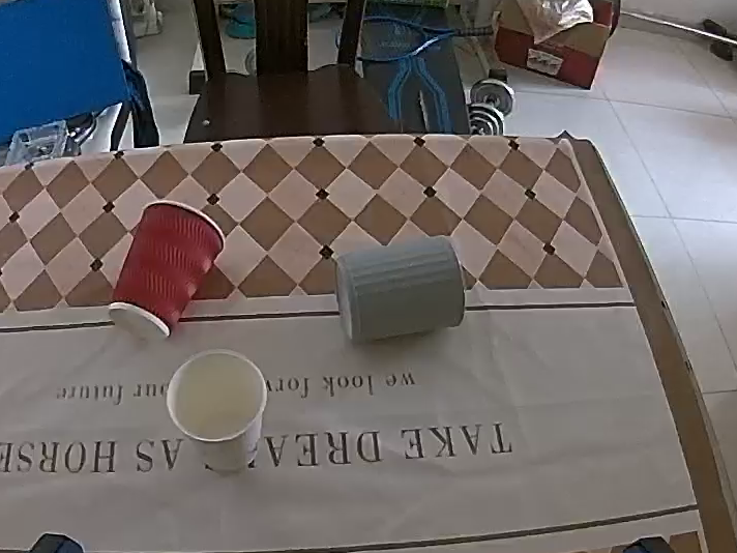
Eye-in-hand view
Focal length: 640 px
**With only leftward moves allowed in the camera's view, which of the grey ribbed cup at [400, 287] or the red ribbed cup at [167, 267] should be moved to close the gap between them?**
the grey ribbed cup

**Pushing the red ribbed cup at [167, 267] rightward: does that bring it nearer the image centre?**
yes

